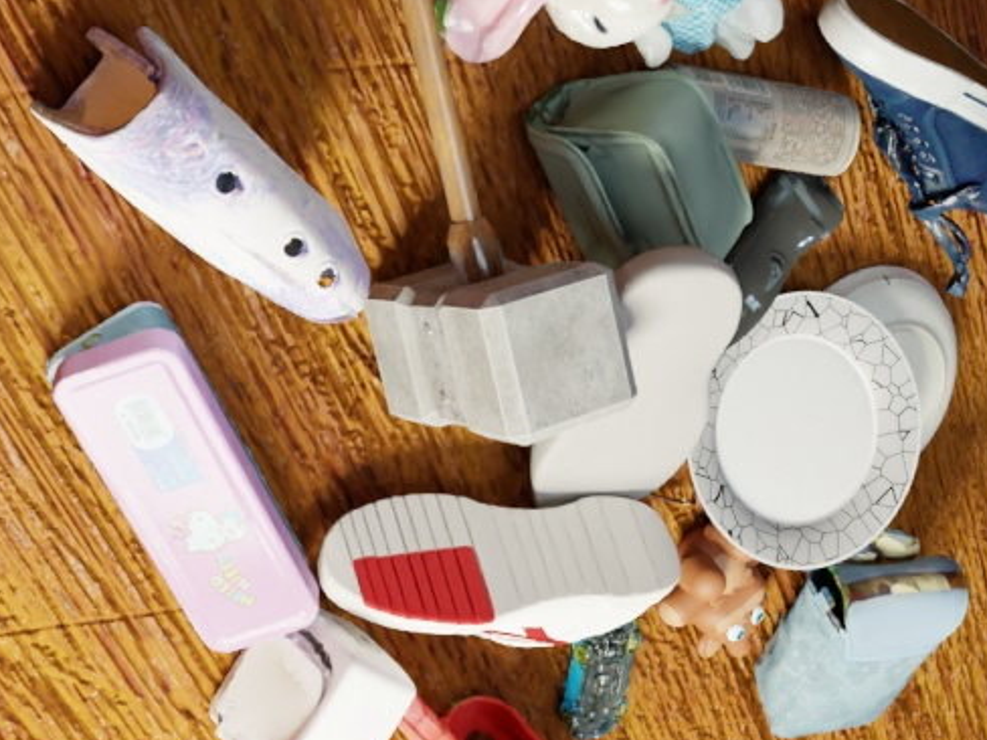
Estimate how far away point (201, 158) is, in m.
0.901
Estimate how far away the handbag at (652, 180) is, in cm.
110.9
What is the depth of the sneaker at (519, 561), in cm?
117.4
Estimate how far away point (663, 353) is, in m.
1.094
